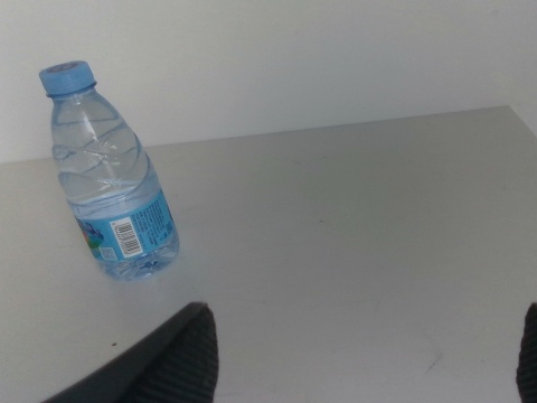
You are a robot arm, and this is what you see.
Prompt: If you cropped rows off the top of the photo one at a time, which of the bottle seen at (109, 175) or the blue cap seen at (68, 77) would disappear first?
Response: the blue cap

Prompt: With y measured upward from the image's bottom edge, which of the blue cap seen at (68, 77) or the bottle seen at (109, 175) comes first when sorting by y descending?
Response: the blue cap

Prompt: Turn this picture through a full turn: is the bottle seen at (109, 175) then on the right or left of it?
Response: left

Prompt: Would pushing the bottle seen at (109, 175) toward the gripper mean moving it rightward in the camera's view?
Response: yes

